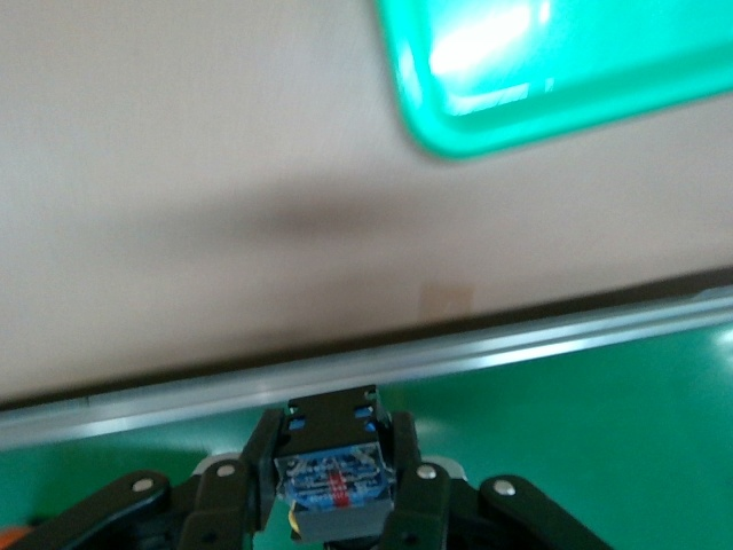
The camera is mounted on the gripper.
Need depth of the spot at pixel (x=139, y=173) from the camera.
22.8 cm
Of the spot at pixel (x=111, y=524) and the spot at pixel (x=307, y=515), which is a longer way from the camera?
the spot at pixel (x=307, y=515)
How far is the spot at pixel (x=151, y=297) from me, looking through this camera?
24.9 cm
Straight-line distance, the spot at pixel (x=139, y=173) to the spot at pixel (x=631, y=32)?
25.0 cm
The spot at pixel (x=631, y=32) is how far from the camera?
20.4 cm
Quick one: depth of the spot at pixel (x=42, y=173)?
22.9 cm
